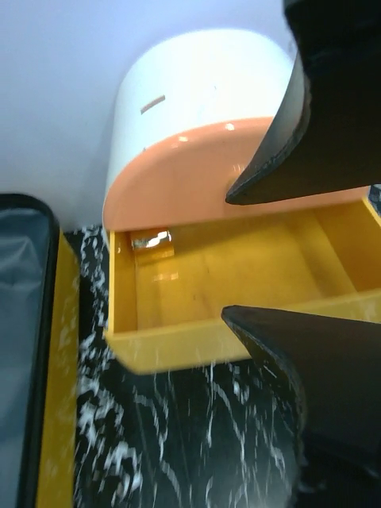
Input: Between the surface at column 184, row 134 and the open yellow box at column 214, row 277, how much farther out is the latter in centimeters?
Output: Depth difference is 10.7 centimetres.
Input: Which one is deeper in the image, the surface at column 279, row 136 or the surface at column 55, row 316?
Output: The more distant is the surface at column 55, row 316.
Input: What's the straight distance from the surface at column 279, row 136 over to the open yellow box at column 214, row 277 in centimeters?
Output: Around 23.6 centimetres, point to point.
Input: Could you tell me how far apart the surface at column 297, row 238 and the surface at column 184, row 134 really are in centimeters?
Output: Around 18.4 centimetres, point to point.
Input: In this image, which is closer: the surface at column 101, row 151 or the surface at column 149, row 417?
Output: The surface at column 149, row 417 is nearer the lens.
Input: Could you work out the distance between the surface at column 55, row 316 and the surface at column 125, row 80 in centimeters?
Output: Straight line: 23.8 centimetres.
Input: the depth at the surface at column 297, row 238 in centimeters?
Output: Roughly 33.1 centimetres from the viewpoint.
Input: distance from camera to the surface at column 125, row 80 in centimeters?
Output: Roughly 30.5 centimetres.
